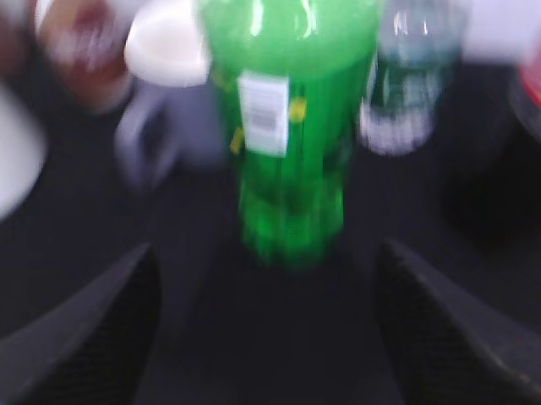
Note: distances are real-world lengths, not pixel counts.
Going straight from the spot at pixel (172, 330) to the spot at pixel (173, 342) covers 0.6cm.
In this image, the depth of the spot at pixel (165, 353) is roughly 21.4cm.
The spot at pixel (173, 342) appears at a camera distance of 21.6cm.
